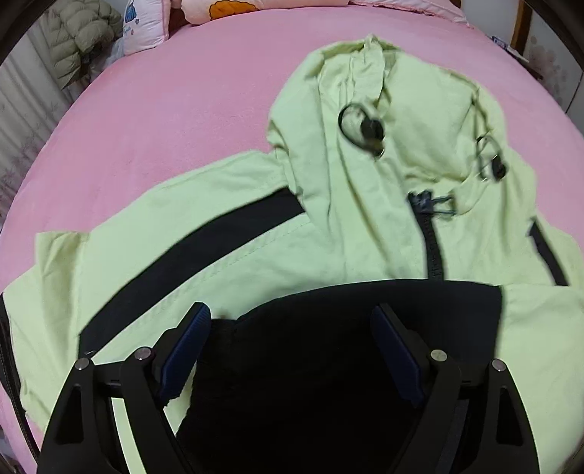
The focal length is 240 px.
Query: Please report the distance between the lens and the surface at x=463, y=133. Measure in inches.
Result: 5.3
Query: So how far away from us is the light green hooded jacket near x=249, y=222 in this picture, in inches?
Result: 5.5
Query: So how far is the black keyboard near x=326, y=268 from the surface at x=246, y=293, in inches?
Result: not in the image
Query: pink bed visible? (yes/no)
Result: yes
